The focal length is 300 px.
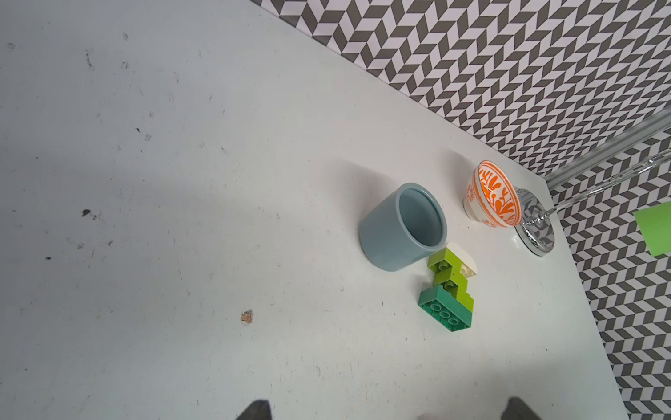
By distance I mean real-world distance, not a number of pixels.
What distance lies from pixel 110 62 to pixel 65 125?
75 millimetres

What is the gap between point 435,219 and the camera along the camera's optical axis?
33.7 cm

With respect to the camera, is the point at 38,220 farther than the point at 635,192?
No

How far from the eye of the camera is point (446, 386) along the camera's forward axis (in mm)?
326

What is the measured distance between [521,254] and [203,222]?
0.56 metres

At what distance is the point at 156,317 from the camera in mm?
228

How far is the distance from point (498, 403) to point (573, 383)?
23.8 cm

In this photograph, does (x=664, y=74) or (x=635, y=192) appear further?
(x=635, y=192)

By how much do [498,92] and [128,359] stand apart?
66.4cm

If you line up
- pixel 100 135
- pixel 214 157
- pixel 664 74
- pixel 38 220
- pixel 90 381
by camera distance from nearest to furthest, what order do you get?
pixel 90 381 → pixel 38 220 → pixel 100 135 → pixel 214 157 → pixel 664 74

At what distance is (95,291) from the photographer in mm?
219

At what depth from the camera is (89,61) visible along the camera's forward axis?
11.47 inches

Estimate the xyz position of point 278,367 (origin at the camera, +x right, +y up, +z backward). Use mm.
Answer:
(-47, -126, -251)

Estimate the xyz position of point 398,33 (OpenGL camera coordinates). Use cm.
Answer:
(10.3, 25.6, -47.8)

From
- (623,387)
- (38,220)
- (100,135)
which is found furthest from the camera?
(623,387)

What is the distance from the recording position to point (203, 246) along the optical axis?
266 mm

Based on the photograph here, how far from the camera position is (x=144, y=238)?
0.25 metres

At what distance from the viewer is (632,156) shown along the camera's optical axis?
2.186 ft

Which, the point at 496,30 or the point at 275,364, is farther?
the point at 496,30

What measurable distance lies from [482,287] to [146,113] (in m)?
0.47

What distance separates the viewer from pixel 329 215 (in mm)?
349

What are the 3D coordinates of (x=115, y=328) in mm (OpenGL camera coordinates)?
(-146, -76, -215)

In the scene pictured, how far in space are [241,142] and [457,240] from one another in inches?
13.28
